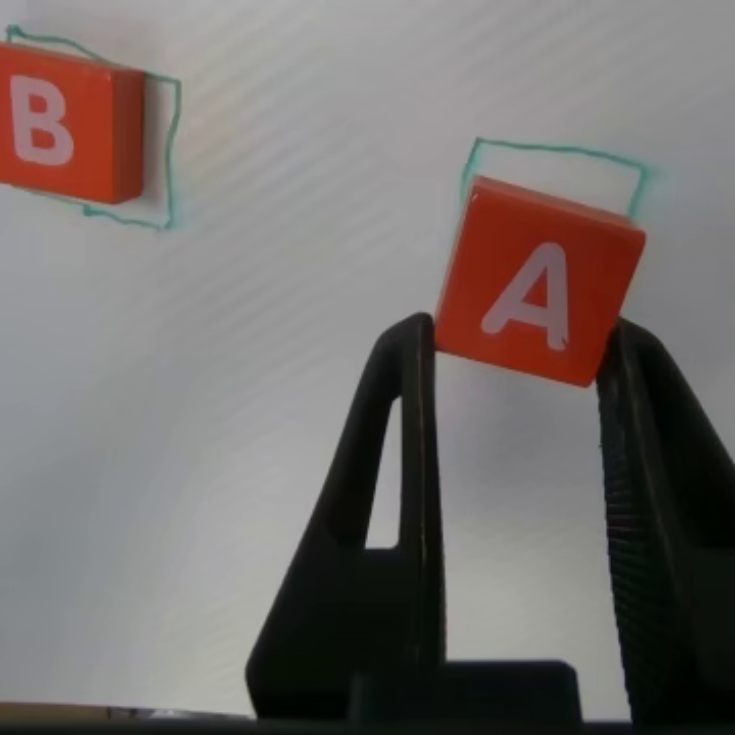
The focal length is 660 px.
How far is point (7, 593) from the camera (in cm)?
21.5
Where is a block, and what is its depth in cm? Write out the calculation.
Pixel: (56, 101)
Endpoints: (43, 190), (69, 55)
Apparent size = √((69 − 43)² + (190 − 55)²) = 137 px
Actual size ≈ 3.0 cm
Depth = focal length × actual size / apparent size = 660 × 3.0 / 137 = 14.5 cm
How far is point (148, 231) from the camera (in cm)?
16.8
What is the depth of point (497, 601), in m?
0.213
